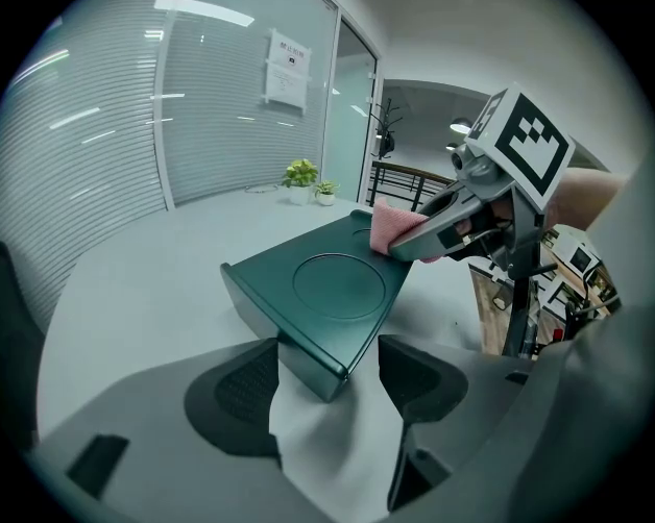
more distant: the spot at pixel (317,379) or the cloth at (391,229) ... the cloth at (391,229)
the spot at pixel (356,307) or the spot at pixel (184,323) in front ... the spot at pixel (356,307)
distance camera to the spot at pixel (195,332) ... 139 mm
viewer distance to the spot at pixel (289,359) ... 109 mm
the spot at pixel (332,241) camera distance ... 194 mm
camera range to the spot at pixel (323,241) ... 192 mm
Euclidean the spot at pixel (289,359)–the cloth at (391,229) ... 153 mm
